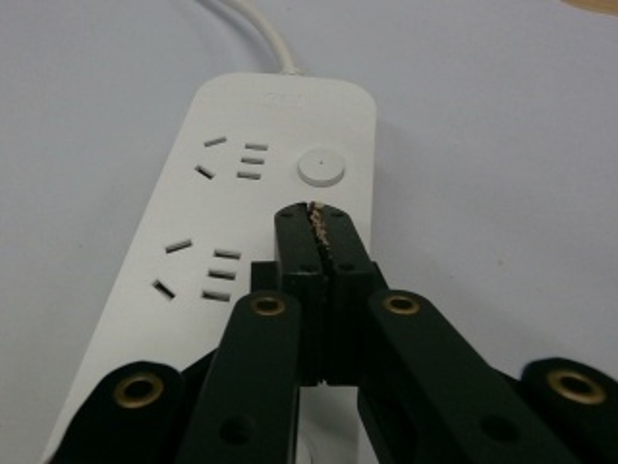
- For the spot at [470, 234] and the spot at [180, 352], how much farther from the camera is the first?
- ~7.2 cm
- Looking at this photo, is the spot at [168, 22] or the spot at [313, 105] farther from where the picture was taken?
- the spot at [168, 22]
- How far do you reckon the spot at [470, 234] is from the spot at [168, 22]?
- ~21.9 cm
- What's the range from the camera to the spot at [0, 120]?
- ~19.4 cm
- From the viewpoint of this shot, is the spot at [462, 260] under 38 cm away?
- yep
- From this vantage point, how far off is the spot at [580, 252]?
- ~15.8 cm
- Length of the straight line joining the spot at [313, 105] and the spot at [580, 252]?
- ~10.9 cm
